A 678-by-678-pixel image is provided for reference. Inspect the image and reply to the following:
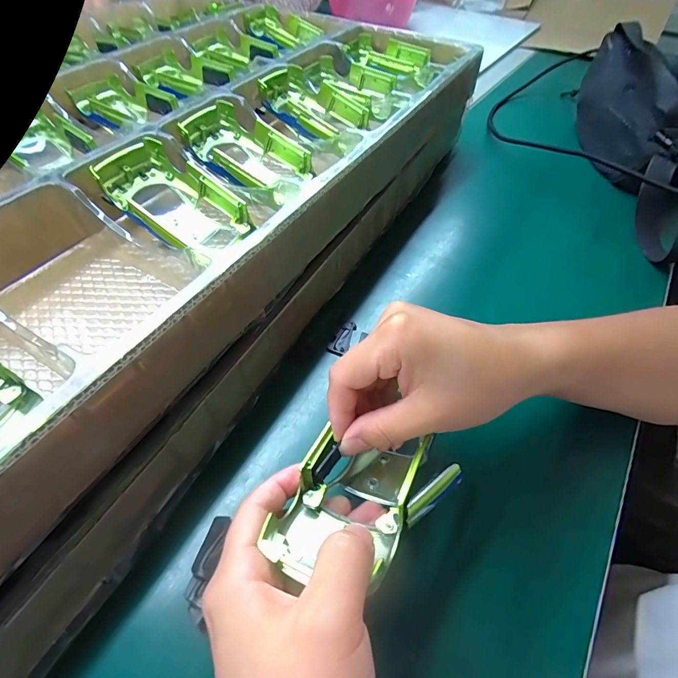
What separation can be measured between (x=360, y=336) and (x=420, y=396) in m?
0.133

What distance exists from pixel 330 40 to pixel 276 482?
0.438m

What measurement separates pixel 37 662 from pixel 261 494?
120 mm

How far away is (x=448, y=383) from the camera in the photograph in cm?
18.2

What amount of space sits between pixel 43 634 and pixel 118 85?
0.438 meters

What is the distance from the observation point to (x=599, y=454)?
0.250 m

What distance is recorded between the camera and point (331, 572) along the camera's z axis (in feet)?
0.433

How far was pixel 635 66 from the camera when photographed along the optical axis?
486mm

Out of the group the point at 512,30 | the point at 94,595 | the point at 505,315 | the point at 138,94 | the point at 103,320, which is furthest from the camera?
the point at 512,30

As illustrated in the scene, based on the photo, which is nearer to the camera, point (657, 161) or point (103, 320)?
point (103, 320)

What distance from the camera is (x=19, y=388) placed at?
185mm

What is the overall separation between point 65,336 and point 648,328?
34.8 cm

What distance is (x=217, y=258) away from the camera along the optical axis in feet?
0.877

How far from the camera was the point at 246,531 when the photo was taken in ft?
0.534

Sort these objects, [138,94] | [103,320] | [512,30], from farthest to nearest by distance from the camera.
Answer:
[512,30]
[138,94]
[103,320]

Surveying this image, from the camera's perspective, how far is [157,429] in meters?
0.203

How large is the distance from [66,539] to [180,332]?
0.335ft

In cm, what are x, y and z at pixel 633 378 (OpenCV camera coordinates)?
(16.7, 2.2, 22.2)

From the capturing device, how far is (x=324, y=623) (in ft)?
0.392

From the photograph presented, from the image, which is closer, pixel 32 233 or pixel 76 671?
pixel 76 671

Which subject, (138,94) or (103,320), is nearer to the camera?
(103,320)

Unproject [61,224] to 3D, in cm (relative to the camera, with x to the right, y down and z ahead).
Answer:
(-18.4, -7.6, 26.0)

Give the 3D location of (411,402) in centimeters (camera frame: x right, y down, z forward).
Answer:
(3.4, 3.0, 18.5)
